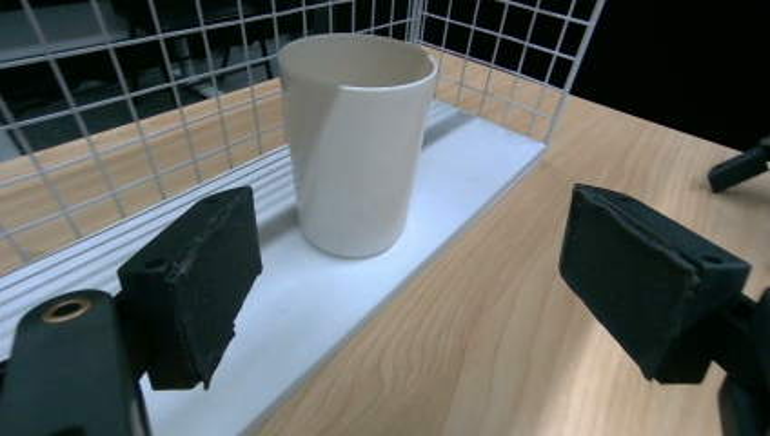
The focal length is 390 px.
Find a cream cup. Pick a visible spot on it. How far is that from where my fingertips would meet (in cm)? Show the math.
Where the fingertips would meet: pixel (420, 240), depth ≈ 11.2 cm
Cream cup: pixel (356, 137), depth ≈ 17.0 cm
Ahead = object depth - fingertip depth = 17.0 - 11.2 = 5.8 cm
Right of the fingertips ≈ -2.2 cm
Down from the fingertips ≈ -4.1 cm
Straight-line distance = √(ahead² + right² + down²) = √(5.8² + (-2.2)² + (-4.1)²) = 7.4 cm
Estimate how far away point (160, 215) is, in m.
0.239
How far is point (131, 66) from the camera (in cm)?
159.8
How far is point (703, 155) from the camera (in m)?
0.399
